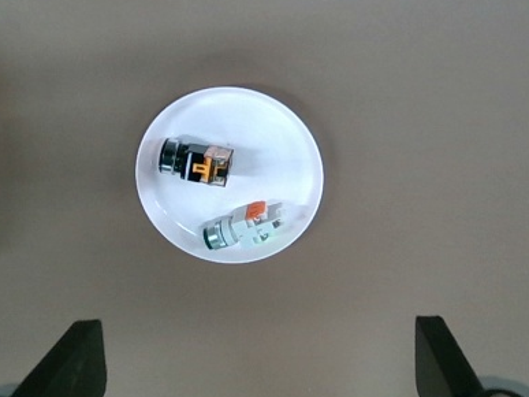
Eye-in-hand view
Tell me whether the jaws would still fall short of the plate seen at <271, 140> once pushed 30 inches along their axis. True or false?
false
